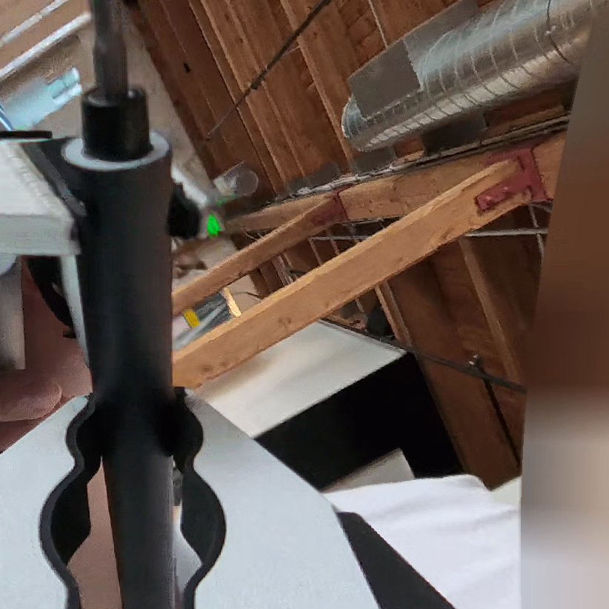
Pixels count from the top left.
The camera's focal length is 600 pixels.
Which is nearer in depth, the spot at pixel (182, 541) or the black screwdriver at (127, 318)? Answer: black screwdriver at (127, 318)
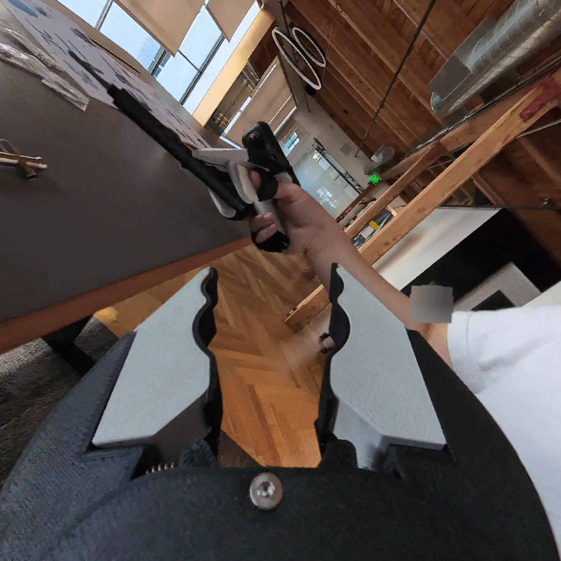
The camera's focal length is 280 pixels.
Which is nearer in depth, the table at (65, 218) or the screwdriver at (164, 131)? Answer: table
